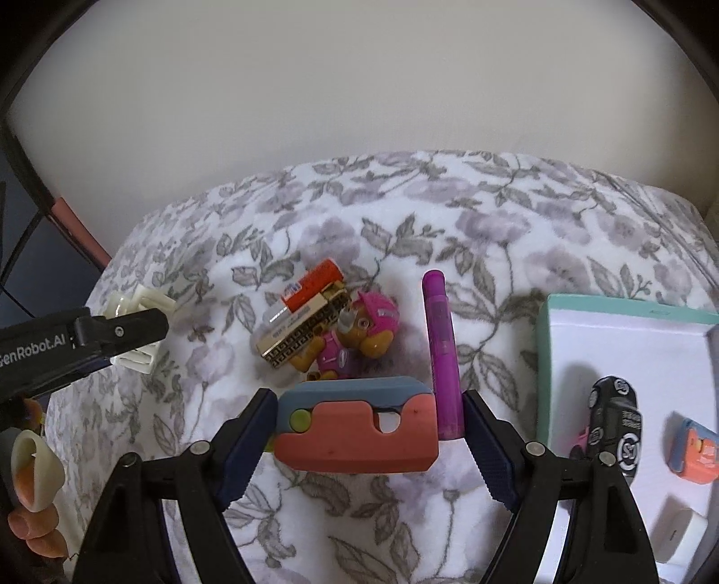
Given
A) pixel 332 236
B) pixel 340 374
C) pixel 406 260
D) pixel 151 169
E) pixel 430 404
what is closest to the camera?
pixel 430 404

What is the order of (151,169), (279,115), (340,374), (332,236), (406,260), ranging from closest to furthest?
1. (340,374)
2. (406,260)
3. (332,236)
4. (279,115)
5. (151,169)

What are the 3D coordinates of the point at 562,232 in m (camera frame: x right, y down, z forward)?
(0.182, -0.077, 0.198)

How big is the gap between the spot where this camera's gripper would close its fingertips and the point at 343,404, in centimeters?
2.4

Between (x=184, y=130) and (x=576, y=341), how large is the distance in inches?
26.08

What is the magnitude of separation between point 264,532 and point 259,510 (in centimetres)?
1.7

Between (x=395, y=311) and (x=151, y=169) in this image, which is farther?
(x=151, y=169)

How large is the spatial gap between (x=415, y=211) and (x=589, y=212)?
190 mm

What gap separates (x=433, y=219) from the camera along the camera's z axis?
0.787 feet

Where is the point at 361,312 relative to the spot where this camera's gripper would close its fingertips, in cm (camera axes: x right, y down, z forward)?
(-0.3, -3.9, 4.2)

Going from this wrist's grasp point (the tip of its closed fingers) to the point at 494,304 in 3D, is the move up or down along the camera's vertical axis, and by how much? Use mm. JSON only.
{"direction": "up", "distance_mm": 45}

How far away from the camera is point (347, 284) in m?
0.227

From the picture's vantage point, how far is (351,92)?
0.284 metres

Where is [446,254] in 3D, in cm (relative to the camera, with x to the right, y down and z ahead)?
(6.7, -5.0, 21.6)

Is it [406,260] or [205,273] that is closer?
[406,260]

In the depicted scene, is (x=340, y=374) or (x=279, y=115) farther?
(x=279, y=115)

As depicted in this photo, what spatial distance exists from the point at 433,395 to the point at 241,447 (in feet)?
0.239

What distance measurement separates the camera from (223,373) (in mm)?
214

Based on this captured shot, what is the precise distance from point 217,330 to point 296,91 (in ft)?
1.135

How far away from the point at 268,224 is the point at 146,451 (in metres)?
0.295

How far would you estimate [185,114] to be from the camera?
1.089 feet

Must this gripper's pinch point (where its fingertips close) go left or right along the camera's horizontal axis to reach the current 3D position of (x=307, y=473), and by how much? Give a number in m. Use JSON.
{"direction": "left", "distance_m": 0.039}

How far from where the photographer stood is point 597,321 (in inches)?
5.72

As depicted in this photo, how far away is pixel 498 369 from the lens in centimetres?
16.2

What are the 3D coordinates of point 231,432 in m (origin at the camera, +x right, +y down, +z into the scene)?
(-0.045, 0.039, 0.080)

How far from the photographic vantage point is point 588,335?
14.8cm

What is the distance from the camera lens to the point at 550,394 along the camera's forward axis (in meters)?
0.119
